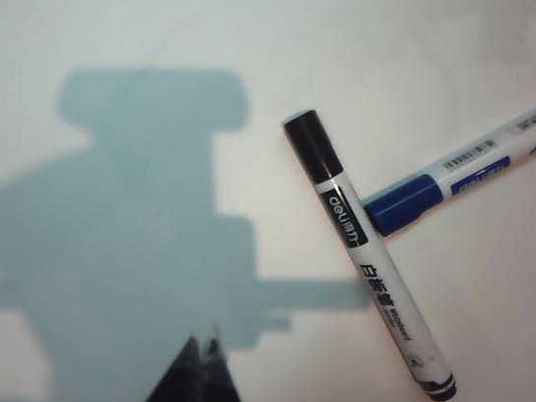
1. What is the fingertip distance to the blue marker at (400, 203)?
About 0.128 m.
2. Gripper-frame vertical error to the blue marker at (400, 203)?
0.025 m down.
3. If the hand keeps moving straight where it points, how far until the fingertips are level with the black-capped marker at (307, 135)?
About 0.114 m.
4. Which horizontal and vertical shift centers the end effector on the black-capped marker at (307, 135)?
0.035 m right, 0.002 m up.
